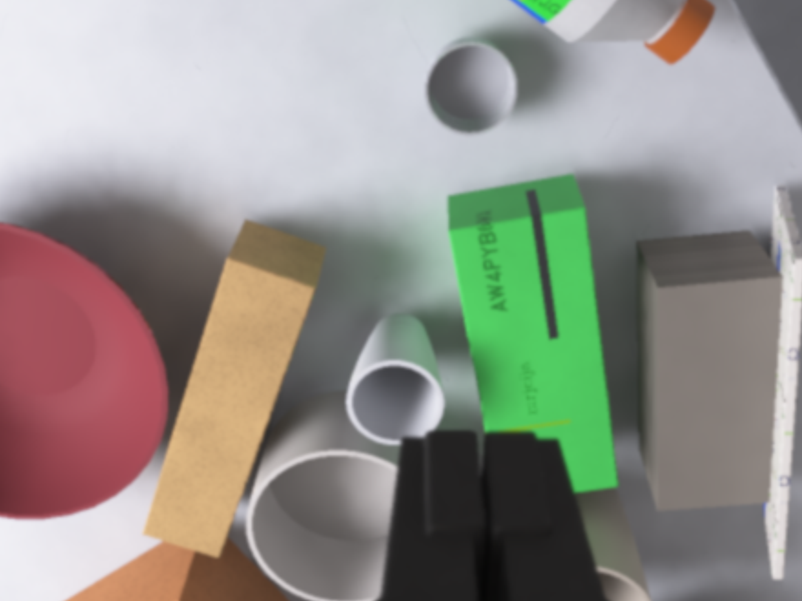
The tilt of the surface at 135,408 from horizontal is 51 deg.
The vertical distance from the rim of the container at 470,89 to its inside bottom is 2 centimeters.
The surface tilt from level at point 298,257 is 90 deg.
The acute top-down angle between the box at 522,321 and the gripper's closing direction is 78 deg.
